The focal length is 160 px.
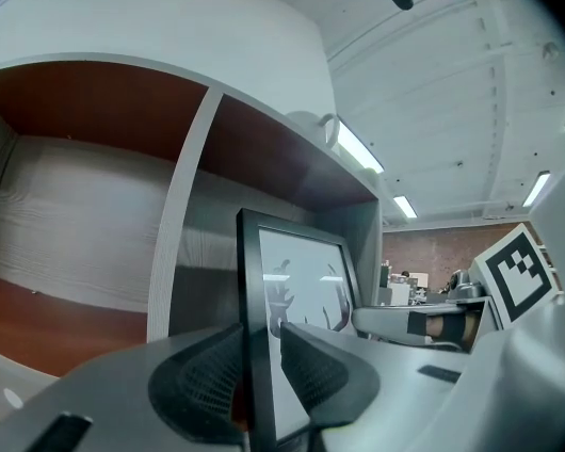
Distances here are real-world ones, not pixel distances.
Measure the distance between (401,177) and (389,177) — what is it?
9.19 inches

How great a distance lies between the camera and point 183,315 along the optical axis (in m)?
0.169

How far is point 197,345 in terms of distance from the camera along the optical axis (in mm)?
55

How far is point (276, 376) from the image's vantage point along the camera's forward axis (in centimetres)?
8.7

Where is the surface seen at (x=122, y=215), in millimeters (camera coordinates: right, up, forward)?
(-195, 18, 143)

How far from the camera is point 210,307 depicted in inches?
7.60

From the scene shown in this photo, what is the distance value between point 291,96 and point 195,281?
0.474 metres

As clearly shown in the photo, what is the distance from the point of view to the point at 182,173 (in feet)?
0.260

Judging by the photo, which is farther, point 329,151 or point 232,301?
point 232,301

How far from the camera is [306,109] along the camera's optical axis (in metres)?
0.395

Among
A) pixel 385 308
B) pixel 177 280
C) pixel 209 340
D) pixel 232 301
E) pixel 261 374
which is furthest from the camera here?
pixel 232 301

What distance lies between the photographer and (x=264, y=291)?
0.111 meters

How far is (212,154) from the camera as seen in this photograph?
0.575 feet

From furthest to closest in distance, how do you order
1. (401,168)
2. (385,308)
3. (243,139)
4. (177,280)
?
(401,168) > (177,280) > (243,139) > (385,308)

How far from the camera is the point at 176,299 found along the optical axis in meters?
0.168

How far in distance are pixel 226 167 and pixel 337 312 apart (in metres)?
0.217

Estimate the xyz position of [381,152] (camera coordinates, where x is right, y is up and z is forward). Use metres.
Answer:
(1.568, 1.171, 2.310)

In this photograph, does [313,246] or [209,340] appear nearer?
[209,340]

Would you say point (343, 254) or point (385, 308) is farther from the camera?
point (343, 254)

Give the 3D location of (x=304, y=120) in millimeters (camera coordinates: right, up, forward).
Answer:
(34, 153, 217)

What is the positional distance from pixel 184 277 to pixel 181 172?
157 millimetres

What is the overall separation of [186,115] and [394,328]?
265mm

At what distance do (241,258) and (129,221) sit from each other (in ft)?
0.537
